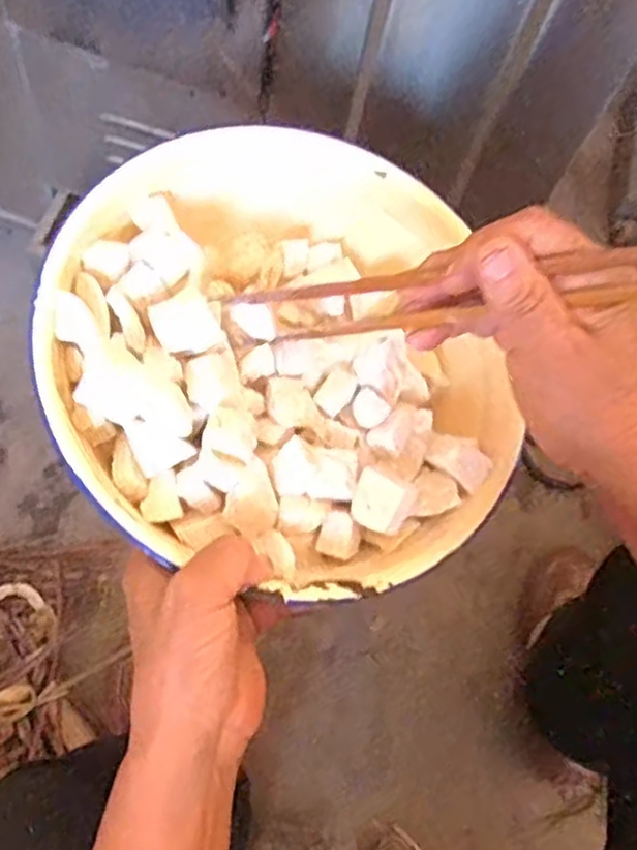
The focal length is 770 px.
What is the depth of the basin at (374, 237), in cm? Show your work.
Endpoints: (31, 362), (506, 365)
Actual span ~ 25.0 cm
Span in the image = sqrt((506 - 31)**2 + (365 - 362)**2) = 475 px
Depth = focal length * actual span / span in the image = 770 * 25.0 / 475 = 40.5 cm
